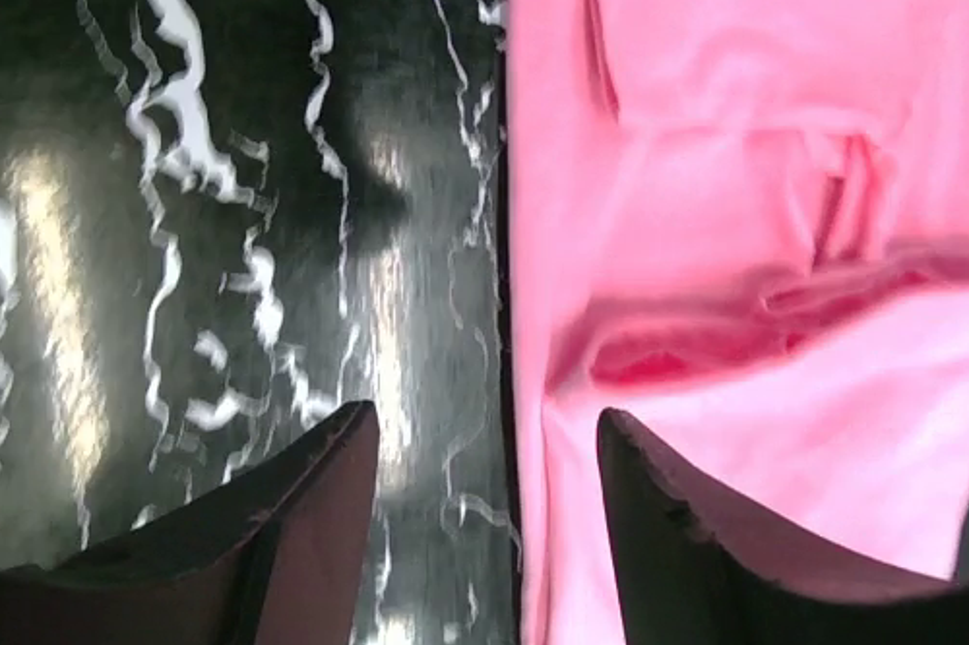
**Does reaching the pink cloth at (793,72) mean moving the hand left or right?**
right

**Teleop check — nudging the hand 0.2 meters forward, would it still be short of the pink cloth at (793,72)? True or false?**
False

